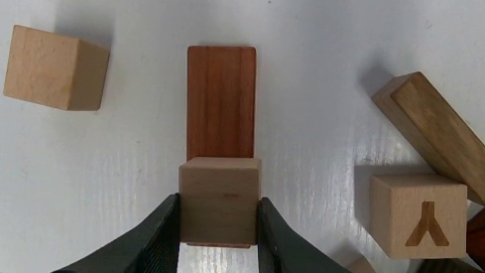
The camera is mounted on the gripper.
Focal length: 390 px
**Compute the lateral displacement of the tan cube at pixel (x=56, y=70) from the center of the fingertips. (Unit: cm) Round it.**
Roughly 7 centimetres left.

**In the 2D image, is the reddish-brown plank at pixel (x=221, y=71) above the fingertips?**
Yes.

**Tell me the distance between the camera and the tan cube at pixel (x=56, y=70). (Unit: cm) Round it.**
The tan cube at pixel (x=56, y=70) sits about 16 centimetres away.

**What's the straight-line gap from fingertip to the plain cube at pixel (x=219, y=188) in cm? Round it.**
I estimate 1 centimetre.

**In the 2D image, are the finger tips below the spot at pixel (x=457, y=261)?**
No.

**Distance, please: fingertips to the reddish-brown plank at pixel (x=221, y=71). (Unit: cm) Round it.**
6 centimetres, roughly.

